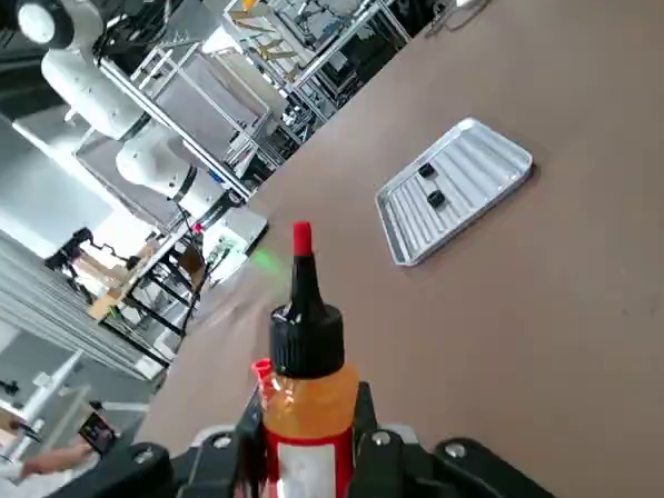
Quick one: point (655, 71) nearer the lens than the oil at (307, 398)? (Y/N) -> N.
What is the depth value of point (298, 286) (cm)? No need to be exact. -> Approximately 12 cm.
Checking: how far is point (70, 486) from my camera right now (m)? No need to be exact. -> Approximately 0.09 m.
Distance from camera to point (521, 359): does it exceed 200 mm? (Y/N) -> Y.
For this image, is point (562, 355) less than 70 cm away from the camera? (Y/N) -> Y.
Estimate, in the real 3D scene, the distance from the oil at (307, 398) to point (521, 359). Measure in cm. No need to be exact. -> Approximately 26 cm.
